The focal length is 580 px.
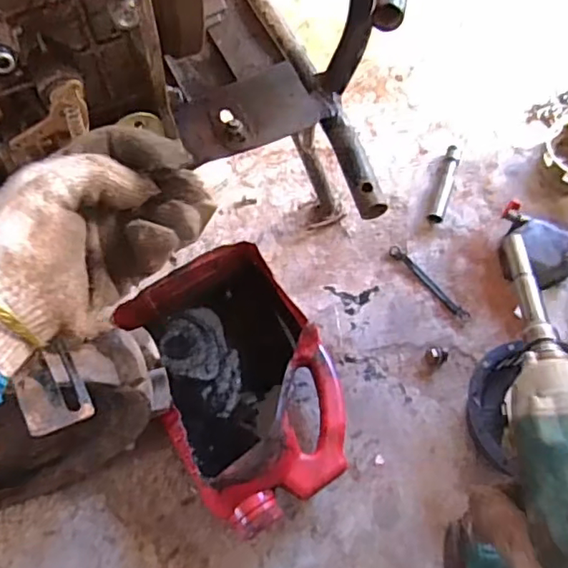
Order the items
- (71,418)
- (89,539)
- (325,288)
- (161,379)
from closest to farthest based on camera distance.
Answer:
1. (71,418)
2. (161,379)
3. (89,539)
4. (325,288)

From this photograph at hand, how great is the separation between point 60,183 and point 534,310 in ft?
1.029

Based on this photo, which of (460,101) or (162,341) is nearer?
(162,341)

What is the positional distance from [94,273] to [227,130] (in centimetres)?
17.6

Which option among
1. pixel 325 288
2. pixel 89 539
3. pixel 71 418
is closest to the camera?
pixel 71 418

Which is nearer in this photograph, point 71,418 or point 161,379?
point 71,418

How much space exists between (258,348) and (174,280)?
0.133 m

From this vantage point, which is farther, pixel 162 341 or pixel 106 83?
pixel 162 341

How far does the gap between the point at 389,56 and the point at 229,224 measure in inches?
15.70

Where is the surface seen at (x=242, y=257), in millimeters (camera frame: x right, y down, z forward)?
(-51, -33, 711)

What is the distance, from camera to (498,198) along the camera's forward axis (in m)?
0.821

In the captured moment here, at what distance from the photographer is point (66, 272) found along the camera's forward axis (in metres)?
0.289

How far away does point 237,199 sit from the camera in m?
0.823

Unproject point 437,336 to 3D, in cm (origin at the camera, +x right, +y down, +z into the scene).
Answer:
(19.7, 6.8, 74.0)

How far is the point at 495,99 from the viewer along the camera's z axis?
35.56 inches

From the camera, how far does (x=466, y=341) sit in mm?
739

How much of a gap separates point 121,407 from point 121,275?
29.1 cm

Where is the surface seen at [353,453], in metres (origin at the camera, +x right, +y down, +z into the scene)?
(0.082, 0.201, 0.682)

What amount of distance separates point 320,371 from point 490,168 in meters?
0.419

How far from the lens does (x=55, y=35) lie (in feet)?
1.035

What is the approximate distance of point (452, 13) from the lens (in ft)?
3.260

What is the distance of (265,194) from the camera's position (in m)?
0.831

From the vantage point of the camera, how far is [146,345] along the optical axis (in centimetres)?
52.3
